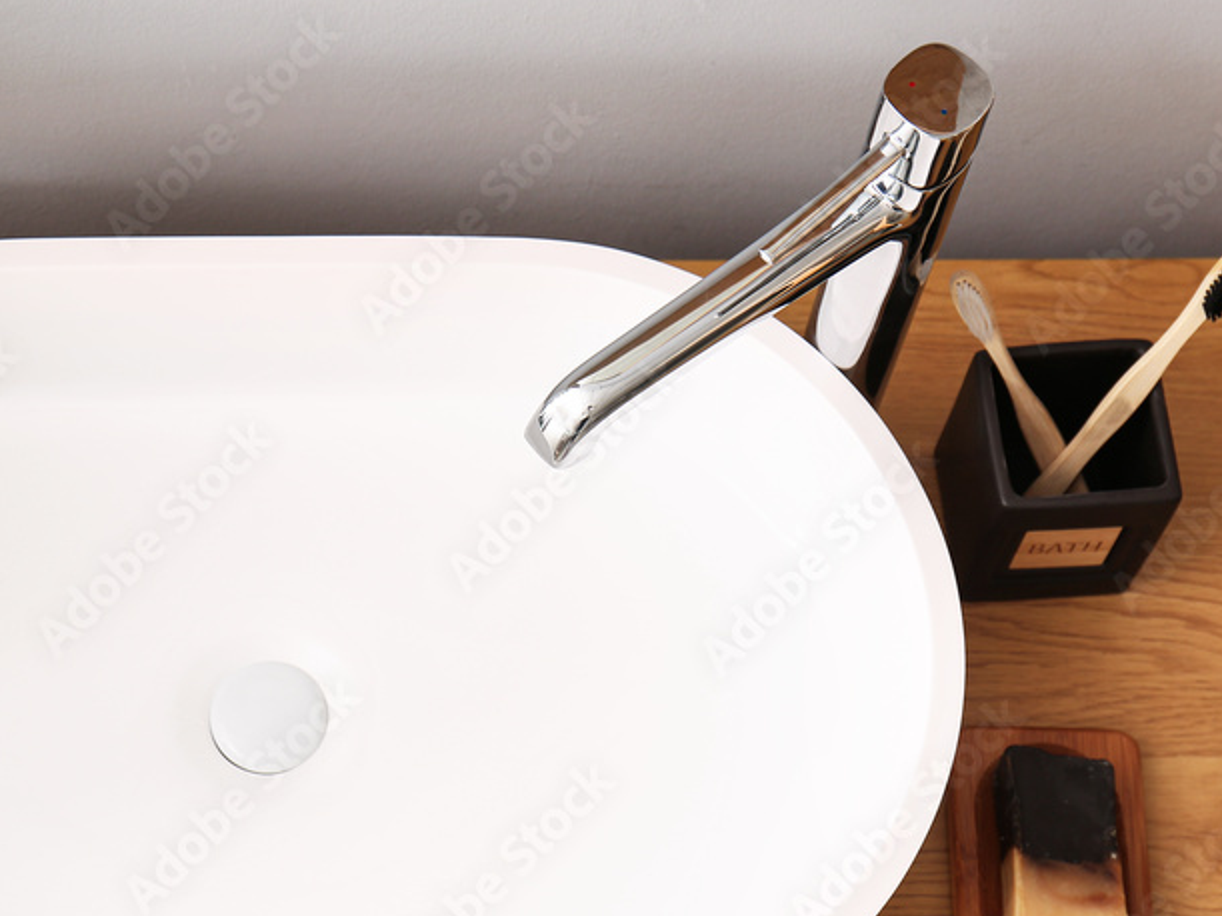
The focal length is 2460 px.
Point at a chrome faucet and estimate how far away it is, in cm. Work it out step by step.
Pixel: (813, 253)
Endpoints: (549, 461), (989, 109)
Apparent size = √((989 − 549)² + (461 − 109)²) = 563 px
True size ≈ 20.0 cm
Depth = focal length × true size ÷ apparent size = 2460 × 20.0 ÷ 563 = 87.4 cm
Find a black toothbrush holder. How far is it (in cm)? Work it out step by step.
Pixel: (1063, 521)
Endpoints: (1007, 599), (1107, 341)
Apparent size = √((1107 − 1007)² + (599 − 341)²) = 277 px
True size ≈ 11.2 cm
Depth = focal length × true size ÷ apparent size = 2460 × 11.2 ÷ 277 = 99.5 cm
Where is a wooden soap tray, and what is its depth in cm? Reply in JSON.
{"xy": [985, 885], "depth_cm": 95.8}
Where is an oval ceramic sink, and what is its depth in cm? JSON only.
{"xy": [167, 529], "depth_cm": 104.0}
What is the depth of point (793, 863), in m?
0.958
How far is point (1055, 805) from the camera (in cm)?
95.3
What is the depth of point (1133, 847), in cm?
96.6
